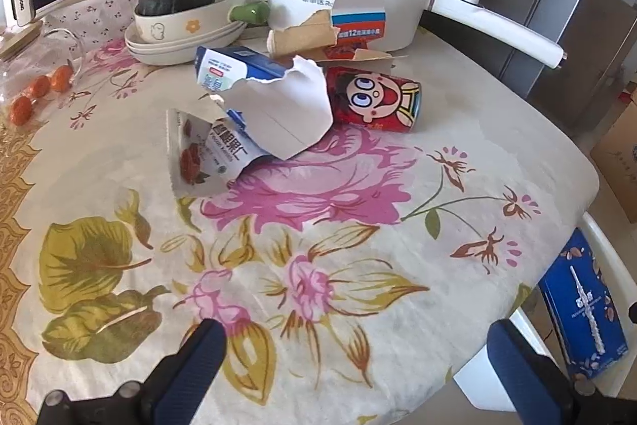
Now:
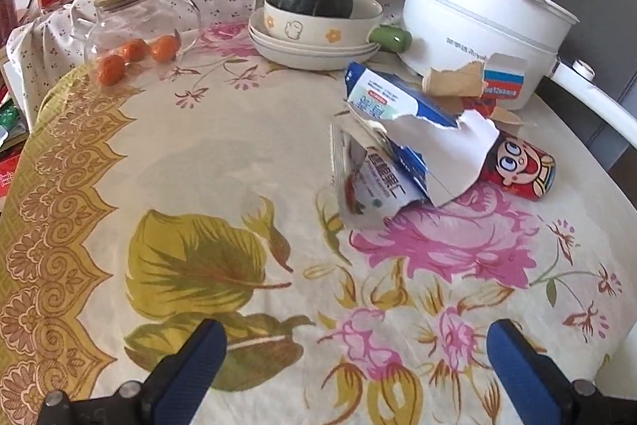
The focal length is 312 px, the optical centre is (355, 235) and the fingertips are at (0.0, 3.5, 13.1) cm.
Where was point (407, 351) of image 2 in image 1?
[255, 305]
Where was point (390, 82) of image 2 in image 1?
[225, 55]
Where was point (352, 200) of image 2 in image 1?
[192, 172]
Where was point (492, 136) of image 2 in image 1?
[321, 75]
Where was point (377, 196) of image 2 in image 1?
[222, 163]
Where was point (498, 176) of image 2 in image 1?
[355, 115]
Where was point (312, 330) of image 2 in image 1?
[168, 297]
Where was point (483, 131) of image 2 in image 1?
[313, 73]
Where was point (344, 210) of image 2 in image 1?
[178, 183]
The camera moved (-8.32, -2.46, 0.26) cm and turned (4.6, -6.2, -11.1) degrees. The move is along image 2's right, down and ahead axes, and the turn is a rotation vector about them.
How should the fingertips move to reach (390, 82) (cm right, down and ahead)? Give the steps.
Same point in image 1: (225, 55)
Lens distortion: too large to triangulate
Depth ≈ 22.9 cm
Right of the camera ≈ 2.8 cm
Down from the camera ≈ -12.3 cm
Offset = (right, down, depth) − fingertips = (2.8, -12.3, 22.9) − (0.0, 3.5, 13.1) = (2.8, -15.8, 9.8) cm
Between the fingers? no
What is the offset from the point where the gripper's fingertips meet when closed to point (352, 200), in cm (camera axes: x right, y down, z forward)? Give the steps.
Same point in image 1: (192, 172)
Lens distortion: too large to triangulate
Depth ≈ 21.4 cm
Right of the camera = (x − centre x) × depth ÷ focal length = (352 − 355) × 21.4 ÷ 312 = -0.2 cm
Down from the camera = (y − centre y) × depth ÷ focal length = (200 − 235) × 21.4 ÷ 312 = -2.4 cm
Offset = (right, down, depth) − fingertips = (-0.2, -2.4, 21.4) − (0.0, 3.5, 13.1) = (-0.2, -5.9, 8.3) cm
Between the fingers? no
